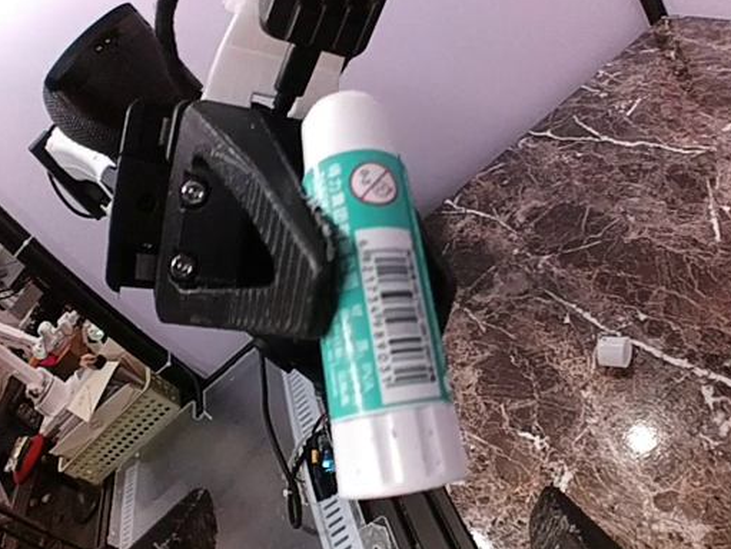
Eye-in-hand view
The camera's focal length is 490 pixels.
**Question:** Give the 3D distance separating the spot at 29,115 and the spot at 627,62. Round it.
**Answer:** 0.85m

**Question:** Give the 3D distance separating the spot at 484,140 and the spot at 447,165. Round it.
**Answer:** 0.07m

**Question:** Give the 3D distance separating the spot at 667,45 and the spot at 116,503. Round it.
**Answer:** 1.12m

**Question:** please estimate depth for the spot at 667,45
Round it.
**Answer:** 0.58m

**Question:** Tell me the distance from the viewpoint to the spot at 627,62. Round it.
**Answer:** 0.62m

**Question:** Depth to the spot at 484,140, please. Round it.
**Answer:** 0.70m

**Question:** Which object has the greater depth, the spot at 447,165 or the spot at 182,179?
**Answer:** the spot at 447,165

